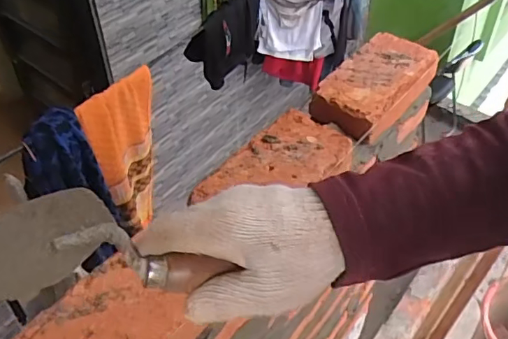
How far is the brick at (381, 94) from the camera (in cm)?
72.0
